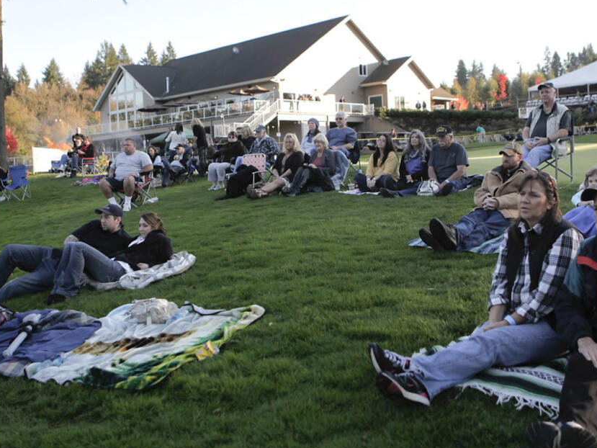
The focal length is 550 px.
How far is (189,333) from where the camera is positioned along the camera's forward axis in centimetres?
431

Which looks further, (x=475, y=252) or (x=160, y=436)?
(x=475, y=252)

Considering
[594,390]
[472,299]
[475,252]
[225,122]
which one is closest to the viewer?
[594,390]

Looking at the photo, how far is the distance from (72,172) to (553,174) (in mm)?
17937

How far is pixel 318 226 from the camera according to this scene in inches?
307

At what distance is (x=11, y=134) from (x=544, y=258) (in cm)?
6639

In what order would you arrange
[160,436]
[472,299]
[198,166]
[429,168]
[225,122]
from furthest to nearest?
[225,122], [198,166], [429,168], [472,299], [160,436]

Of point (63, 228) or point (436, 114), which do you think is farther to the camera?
point (436, 114)

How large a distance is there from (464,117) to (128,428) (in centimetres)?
3931

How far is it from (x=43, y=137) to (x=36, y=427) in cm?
7222

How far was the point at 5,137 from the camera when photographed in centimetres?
1975

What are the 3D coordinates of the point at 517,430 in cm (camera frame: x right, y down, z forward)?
(103, 97, 260)

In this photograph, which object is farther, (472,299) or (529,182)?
(472,299)

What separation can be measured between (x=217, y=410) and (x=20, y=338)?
2170mm

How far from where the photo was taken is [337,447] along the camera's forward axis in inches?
103

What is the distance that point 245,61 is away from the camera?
3978cm

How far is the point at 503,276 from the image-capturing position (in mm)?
3445

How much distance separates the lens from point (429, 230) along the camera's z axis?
19.8 ft

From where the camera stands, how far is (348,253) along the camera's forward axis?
6.18 meters

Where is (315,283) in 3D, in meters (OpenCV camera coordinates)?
(0.16, 0.55, 5.19)

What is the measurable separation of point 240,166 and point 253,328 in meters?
8.39

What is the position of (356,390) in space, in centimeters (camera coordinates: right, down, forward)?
(33, 94, 315)

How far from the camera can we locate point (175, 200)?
12.3 meters
